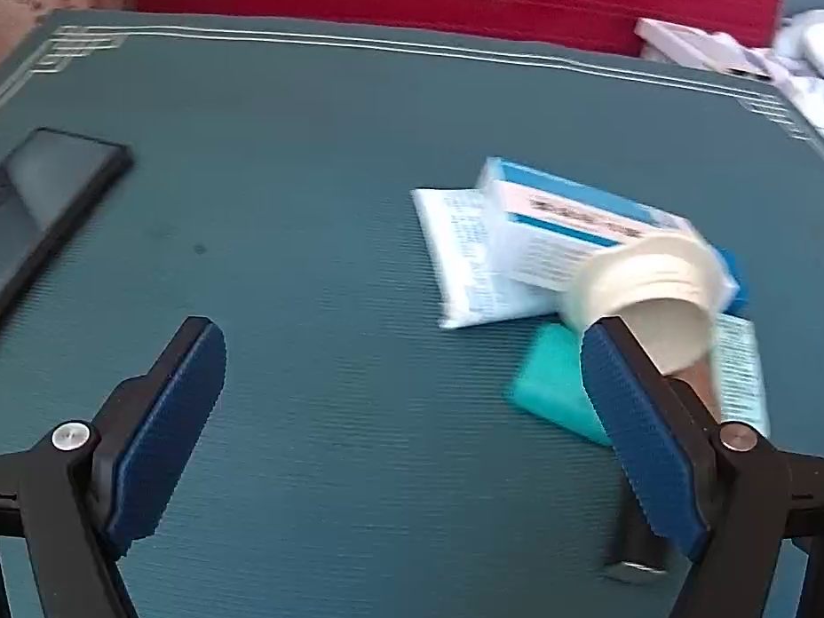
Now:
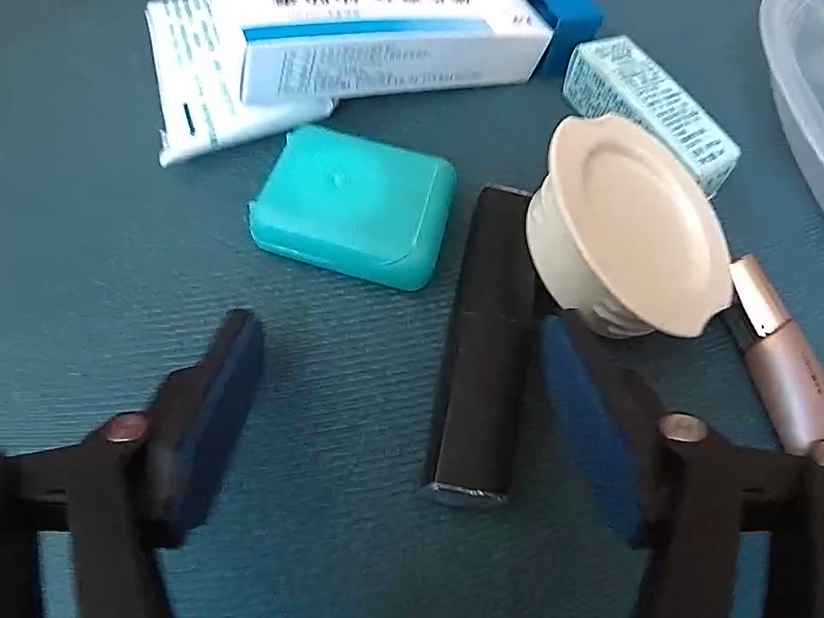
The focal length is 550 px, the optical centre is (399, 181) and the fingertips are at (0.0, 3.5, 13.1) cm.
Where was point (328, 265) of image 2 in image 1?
[559, 422]
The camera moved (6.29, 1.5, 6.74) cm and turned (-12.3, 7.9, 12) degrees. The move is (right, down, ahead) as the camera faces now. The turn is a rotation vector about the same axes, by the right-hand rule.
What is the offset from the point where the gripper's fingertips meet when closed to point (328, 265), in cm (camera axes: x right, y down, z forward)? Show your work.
Match in image 1: (559, 422)
Lens distortion: too large to triangulate
Depth ≈ 13.5 cm
Right of the camera = (x - centre x) * depth / focal length = (328 - 399) * 13.5 / 550 = -1.7 cm
Down from the camera = (y - centre y) * depth / focal length = (265 - 181) * 13.5 / 550 = 2.1 cm
Offset = (right, down, depth) - fingertips = (-1.7, 2.1, 13.5) - (0.0, 3.5, 13.1) = (-1.7, -1.4, 0.4) cm
Between the fingers? maybe
